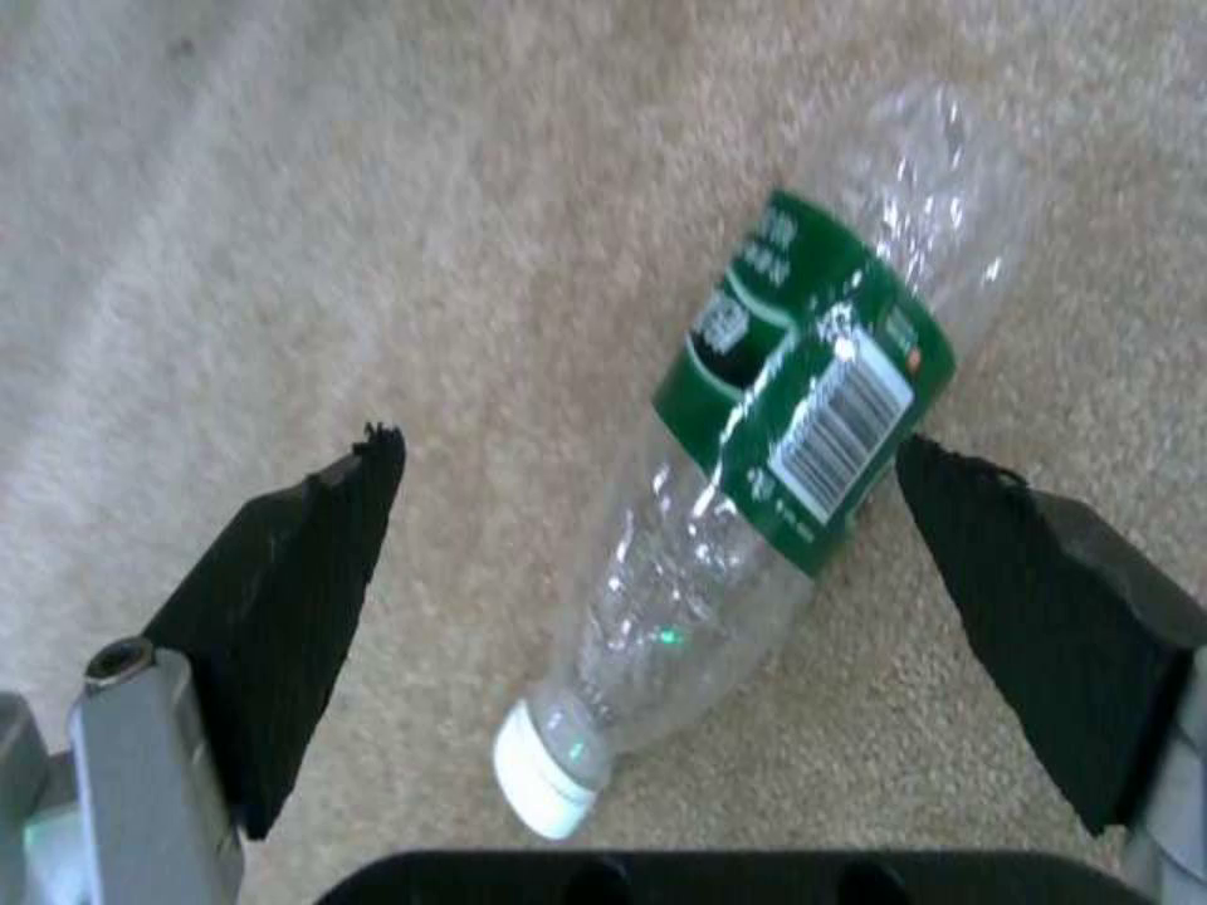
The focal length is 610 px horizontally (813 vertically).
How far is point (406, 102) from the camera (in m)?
0.281
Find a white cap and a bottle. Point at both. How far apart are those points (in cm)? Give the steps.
White cap: pixel (551, 802), depth ≈ 17.6 cm
Bottle: pixel (831, 331), depth ≈ 14.4 cm
Difference across the image ≈ 11.9 cm
Depth difference = 17.6 − 14.4 = 3.2 cm
Total distance = √(difference across the image² + depth difference²) = √(11.9² + 3.2²) = 12.3 cm
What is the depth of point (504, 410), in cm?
24.0
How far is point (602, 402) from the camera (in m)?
0.227
